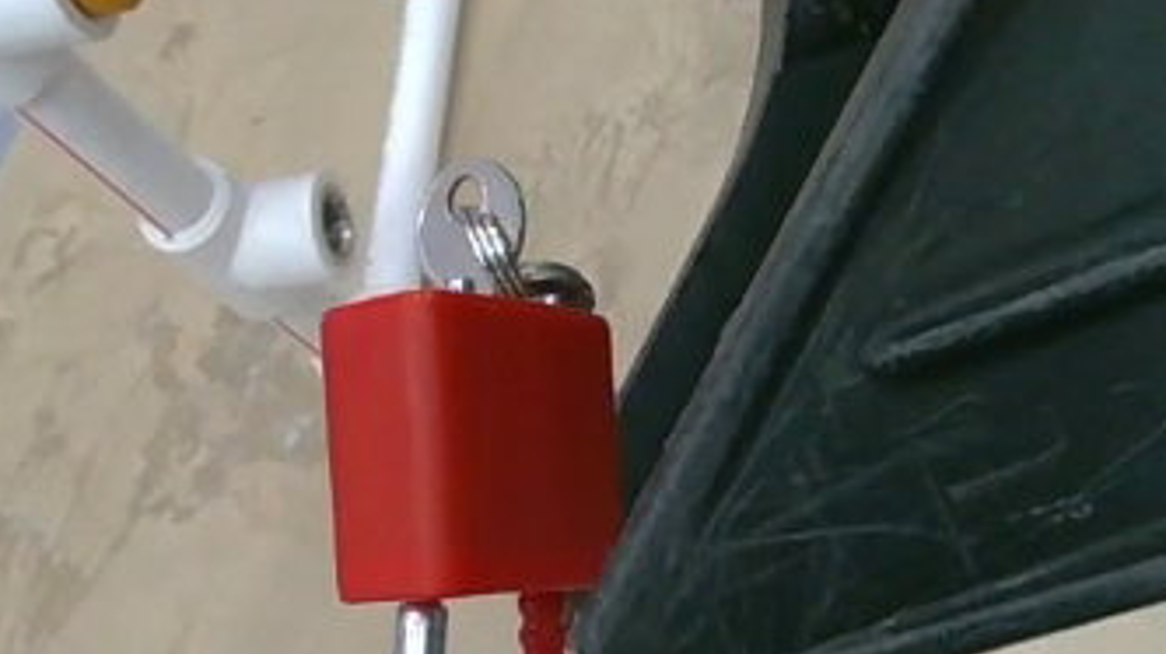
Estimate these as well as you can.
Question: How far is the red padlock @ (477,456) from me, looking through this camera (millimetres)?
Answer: approximately 145 millimetres

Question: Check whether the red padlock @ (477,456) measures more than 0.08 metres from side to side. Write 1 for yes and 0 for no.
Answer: 0

